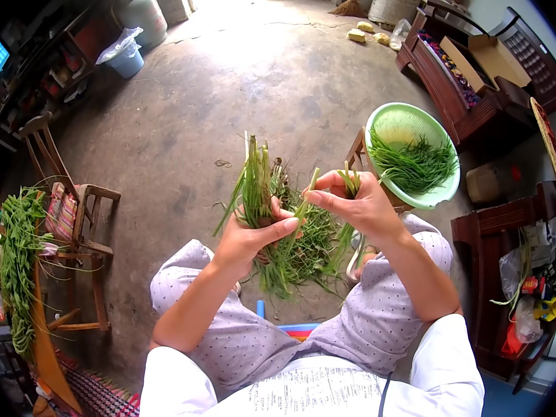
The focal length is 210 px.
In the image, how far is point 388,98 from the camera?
989 millimetres

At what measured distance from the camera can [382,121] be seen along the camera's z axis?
22.06 inches

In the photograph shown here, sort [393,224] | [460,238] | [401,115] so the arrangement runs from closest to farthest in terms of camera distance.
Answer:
1. [393,224]
2. [401,115]
3. [460,238]

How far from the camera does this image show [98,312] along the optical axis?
699mm

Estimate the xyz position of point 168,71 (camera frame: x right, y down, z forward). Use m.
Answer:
(-0.721, -0.911, 1.068)

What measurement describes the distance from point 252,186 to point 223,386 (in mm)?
471

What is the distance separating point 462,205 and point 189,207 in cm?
142.1

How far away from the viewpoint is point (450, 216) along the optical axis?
82.7 centimetres

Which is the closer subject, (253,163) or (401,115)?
(253,163)

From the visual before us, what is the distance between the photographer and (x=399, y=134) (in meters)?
0.603

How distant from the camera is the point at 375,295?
1.340 ft

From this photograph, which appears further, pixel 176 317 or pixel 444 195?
pixel 444 195

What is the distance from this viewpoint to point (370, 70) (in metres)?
1.026

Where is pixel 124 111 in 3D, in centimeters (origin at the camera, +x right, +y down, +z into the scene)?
(-98.4, -62.6, 101.2)

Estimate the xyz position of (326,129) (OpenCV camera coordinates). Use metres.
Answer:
(0.227, -0.372, 0.939)

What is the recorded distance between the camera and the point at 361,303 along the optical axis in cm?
44.7

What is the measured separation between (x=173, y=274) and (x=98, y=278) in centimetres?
77.0

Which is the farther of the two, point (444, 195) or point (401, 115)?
point (401, 115)

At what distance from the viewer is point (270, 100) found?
0.979 meters

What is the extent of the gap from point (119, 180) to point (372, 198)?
1.187m

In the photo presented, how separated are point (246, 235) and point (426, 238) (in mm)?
338

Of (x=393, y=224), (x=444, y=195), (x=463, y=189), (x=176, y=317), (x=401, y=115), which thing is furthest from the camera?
(x=463, y=189)

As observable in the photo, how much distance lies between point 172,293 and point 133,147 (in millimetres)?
1004
